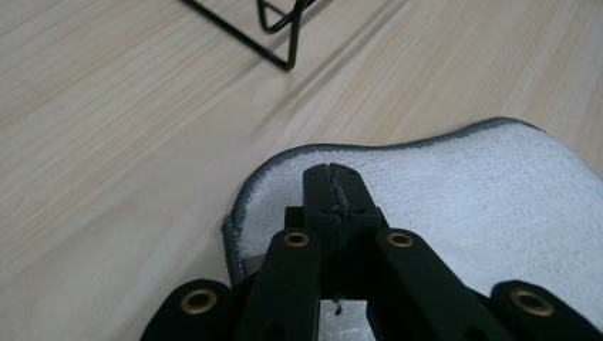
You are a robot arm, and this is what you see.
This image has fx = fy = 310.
**Question:** Camera-wise, pixel [386, 37] or pixel [585, 210], which is closer?
**Answer:** Pixel [585, 210] is closer.

**Question:** From where this photo was taken, how far away is pixel [50, 67]?
**Answer:** It's 146 millimetres away.

**Question:** Depth reading at pixel [57, 23]?
**Answer:** Around 157 millimetres.

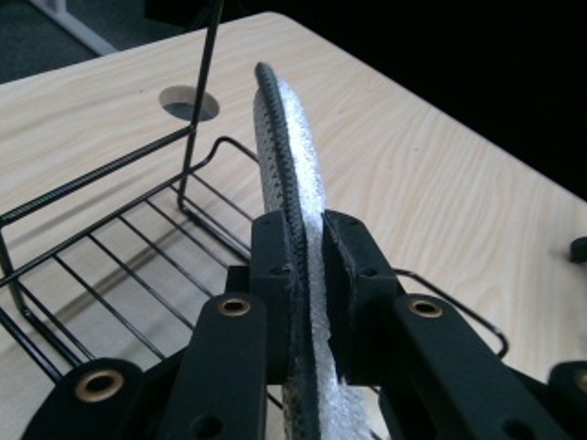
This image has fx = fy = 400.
**Question:** Camera-wise, pixel [186, 99] or pixel [446, 325], which is closer?
**Answer:** Pixel [446, 325] is closer.

**Question:** From where this photo was taken, how far away is pixel [336, 90]?
**Answer:** It's 429 millimetres away.

**Question:** Depth reading at pixel [312, 257]?
**Answer:** Around 97 millimetres.

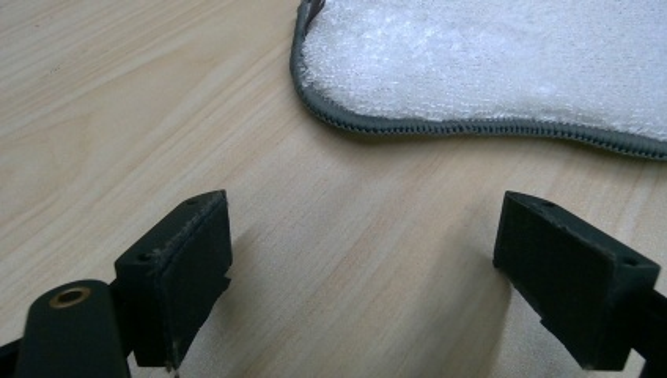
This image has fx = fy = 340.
**Question:** Camera-wise, pixel [156, 337] or pixel [579, 166], which is closer?
**Answer:** Pixel [156, 337] is closer.

**Question:** From where this photo was taken, how far away is pixel [455, 29]?
**Answer:** It's 131 millimetres away.

**Question:** Depth reading at pixel [134, 161]?
**Answer:** Around 120 millimetres.

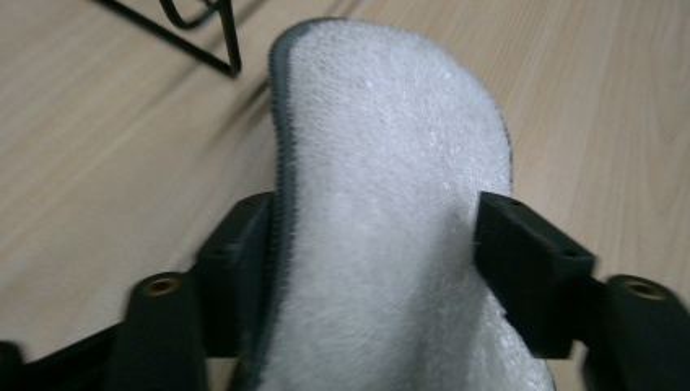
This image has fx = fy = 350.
**Question:** From where this photo was taken, how far away is pixel [153, 267]?
**Answer:** It's 109 millimetres away.

**Question:** Depth reading at pixel [682, 233]?
**Answer:** Around 148 millimetres.

